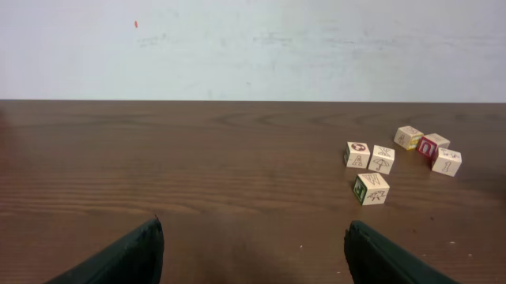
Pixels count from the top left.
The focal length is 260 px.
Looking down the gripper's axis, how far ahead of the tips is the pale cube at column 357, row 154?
266 mm along the approach axis.
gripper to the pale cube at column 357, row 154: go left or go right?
The answer is right.
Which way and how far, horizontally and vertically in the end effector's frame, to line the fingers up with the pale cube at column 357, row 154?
The gripper should go 154 mm to the right and 112 mm down.
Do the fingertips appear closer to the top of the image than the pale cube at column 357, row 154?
No.
